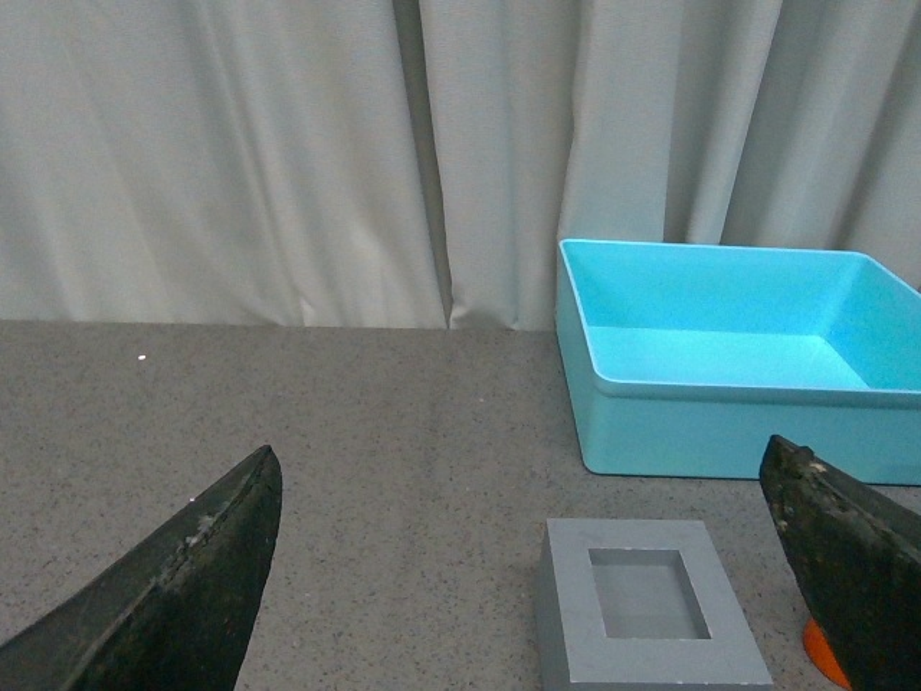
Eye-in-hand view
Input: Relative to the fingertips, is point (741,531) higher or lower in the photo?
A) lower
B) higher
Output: A) lower
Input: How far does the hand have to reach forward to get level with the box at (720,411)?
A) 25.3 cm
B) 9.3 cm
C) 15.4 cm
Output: A) 25.3 cm
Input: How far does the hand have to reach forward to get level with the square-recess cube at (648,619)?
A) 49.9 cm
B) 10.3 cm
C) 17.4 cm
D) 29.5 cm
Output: B) 10.3 cm
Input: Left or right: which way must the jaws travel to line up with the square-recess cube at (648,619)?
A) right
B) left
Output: A) right
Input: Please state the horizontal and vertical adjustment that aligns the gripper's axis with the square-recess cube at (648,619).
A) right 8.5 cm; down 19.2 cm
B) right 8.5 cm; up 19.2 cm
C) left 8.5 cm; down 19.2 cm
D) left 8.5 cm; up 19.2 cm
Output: A) right 8.5 cm; down 19.2 cm
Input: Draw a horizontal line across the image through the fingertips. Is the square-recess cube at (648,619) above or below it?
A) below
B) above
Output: A) below
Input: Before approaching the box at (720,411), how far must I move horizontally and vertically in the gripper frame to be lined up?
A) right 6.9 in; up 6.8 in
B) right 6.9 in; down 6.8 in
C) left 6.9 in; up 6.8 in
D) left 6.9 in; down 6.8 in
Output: B) right 6.9 in; down 6.8 in
